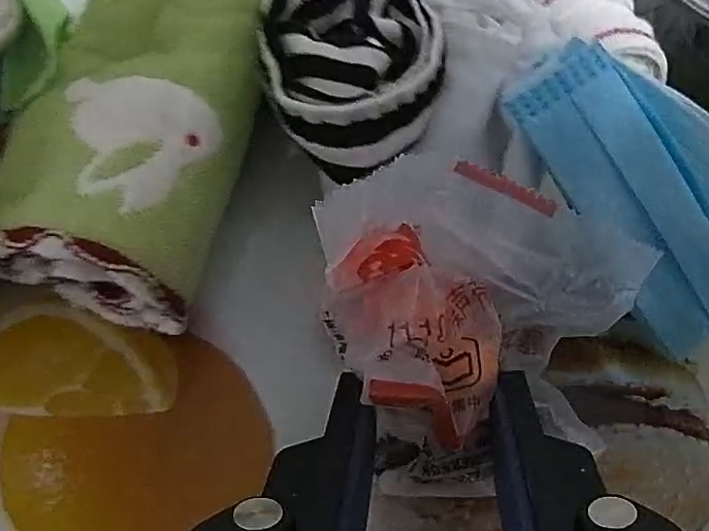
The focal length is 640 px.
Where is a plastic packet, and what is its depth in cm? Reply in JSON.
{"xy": [454, 273], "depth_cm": 11.7}
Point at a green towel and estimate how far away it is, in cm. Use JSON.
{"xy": [116, 175], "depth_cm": 12.2}
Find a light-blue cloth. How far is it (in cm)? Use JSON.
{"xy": [632, 153], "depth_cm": 12.9}
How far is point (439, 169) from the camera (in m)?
0.115
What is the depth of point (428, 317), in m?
0.111
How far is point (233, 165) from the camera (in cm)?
14.6
